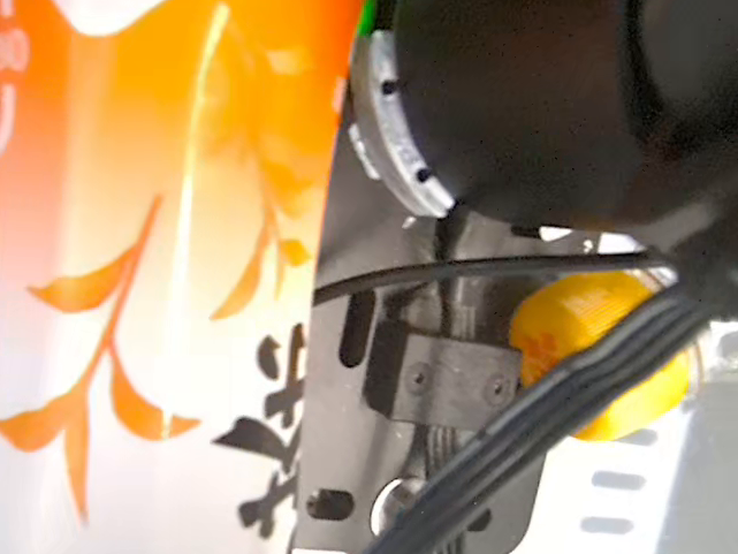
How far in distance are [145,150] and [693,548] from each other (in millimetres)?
195

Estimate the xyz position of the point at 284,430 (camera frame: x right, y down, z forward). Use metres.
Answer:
(-0.012, 0.020, 0.107)

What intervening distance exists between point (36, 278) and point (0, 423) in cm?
1.9

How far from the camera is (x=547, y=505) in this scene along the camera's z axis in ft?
0.663

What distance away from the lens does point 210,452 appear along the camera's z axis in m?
0.098

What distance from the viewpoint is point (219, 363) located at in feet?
0.320

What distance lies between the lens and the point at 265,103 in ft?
0.316

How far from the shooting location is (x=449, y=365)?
16.3 cm

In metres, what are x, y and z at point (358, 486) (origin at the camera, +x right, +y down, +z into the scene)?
(-0.004, 0.041, 0.167)

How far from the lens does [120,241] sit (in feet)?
0.299

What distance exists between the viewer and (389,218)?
158mm

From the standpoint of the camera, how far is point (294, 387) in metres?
0.109

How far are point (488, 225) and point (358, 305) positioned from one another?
1.14 inches

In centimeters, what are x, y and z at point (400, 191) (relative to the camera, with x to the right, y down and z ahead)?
(0.4, -1.5, 15.3)

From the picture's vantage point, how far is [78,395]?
92mm

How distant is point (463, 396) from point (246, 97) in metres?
0.089

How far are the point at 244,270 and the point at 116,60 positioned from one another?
0.029m
